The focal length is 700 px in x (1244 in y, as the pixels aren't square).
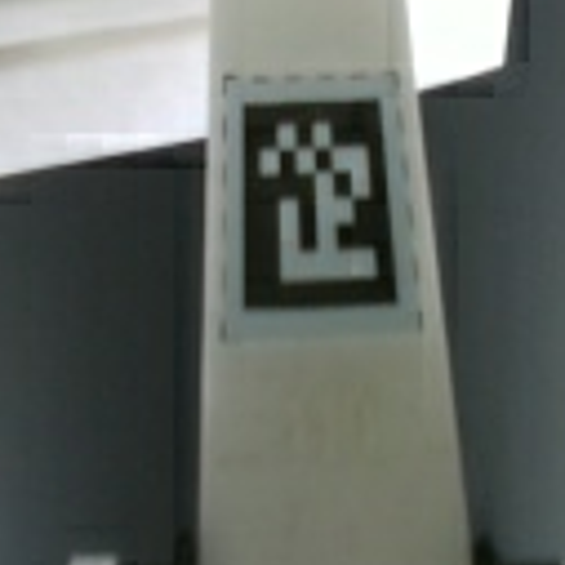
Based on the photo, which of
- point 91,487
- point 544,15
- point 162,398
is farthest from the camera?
point 91,487

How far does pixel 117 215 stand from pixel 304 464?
173 millimetres

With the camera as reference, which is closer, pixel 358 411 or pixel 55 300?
pixel 358 411

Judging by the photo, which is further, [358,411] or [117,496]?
[117,496]

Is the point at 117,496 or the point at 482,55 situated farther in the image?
the point at 117,496

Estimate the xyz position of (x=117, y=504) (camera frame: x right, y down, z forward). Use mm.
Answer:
(-77, 59, 333)

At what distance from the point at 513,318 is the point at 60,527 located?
21.6 centimetres

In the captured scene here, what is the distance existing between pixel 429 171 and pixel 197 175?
0.258 feet

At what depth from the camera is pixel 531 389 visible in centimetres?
30.3

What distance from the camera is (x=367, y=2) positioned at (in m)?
0.099

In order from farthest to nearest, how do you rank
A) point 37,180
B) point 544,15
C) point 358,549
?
1. point 37,180
2. point 544,15
3. point 358,549

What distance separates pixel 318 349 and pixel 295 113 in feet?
0.064

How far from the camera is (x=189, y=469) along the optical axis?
32.1 cm

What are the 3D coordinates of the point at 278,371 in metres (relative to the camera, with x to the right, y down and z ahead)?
(-0.001, 0.006, 0.085)

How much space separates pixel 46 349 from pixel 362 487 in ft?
0.719

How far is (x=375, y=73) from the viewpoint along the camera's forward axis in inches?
3.76

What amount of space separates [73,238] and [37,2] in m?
0.085

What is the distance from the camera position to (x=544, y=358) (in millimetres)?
292

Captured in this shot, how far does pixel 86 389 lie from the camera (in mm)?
290

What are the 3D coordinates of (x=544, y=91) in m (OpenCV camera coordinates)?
(0.084, -0.035, 0.224)

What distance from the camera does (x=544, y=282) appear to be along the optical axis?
0.883 ft

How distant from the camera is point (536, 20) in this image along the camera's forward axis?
21.1cm

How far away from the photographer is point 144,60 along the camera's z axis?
17.3 cm
